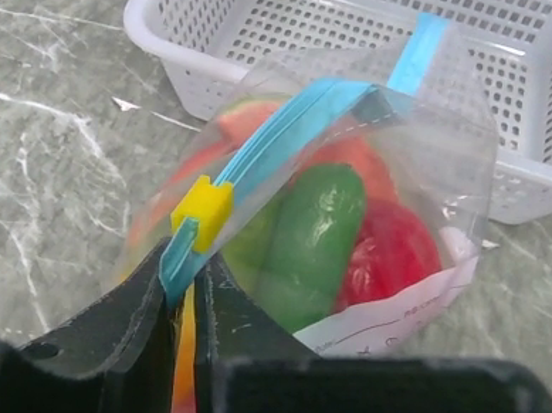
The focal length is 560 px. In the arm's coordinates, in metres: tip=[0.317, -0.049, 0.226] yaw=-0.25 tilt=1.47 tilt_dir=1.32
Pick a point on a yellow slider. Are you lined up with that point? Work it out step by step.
Yellow slider: pixel (209, 209)
Going straight down, the gripper lands at: (187, 252)
Error right in the image ≈ 0.006 m
Error up in the image ≈ 0.001 m
Image right, in the arm's axes = (cos(yaw), sin(yaw)) = (cos(-0.25), sin(-0.25)) = (0.969, -0.247)
Image up, in the arm's axes = (-sin(yaw), cos(yaw)) = (0.247, 0.969)
Move = error right · image right + error up · image up = 0.006 · (0.969, -0.247) + 0.001 · (0.247, 0.969) = (0.006, -0.001) m
Goal = tip + move = (0.317, -0.049) + (0.006, -0.001) = (0.323, -0.050) m
Length of the move = √(0.006² + (-0.001)²) = 0.006 m
Lined up (within 0.02 m)? 0.006 < 0.02, so yes
